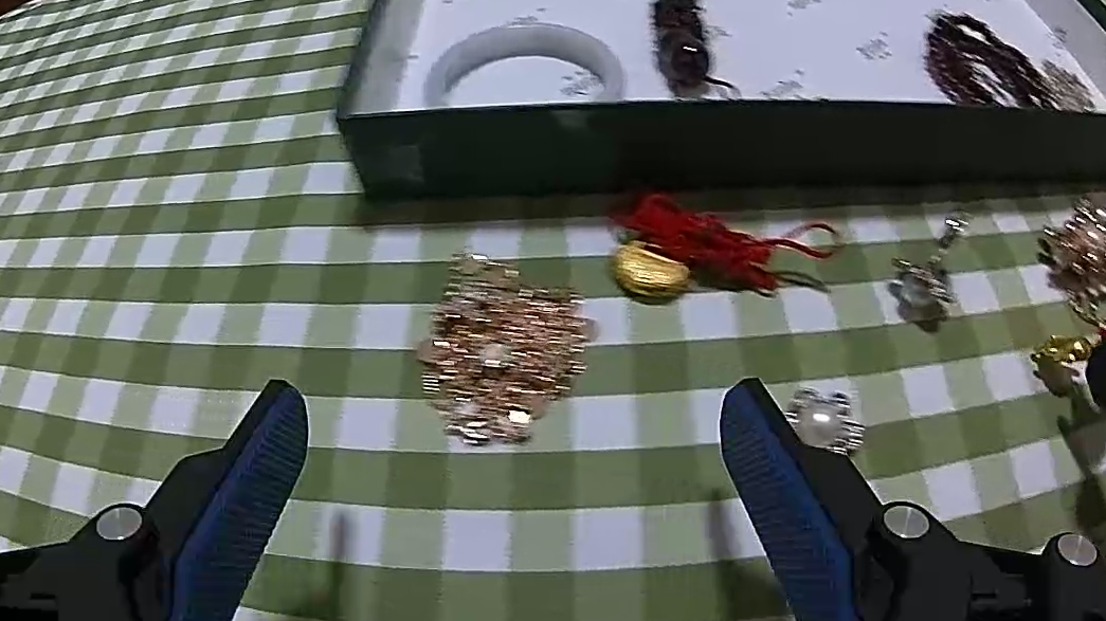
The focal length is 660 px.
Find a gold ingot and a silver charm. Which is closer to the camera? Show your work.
Gold ingot: pixel (641, 272), depth ≈ 17.3 cm
Silver charm: pixel (823, 420), depth ≈ 13.9 cm
Comparison: 13.9 < 17.3
Closer: silver charm
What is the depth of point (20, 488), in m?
0.141
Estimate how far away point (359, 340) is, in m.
0.172
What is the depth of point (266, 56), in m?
0.272
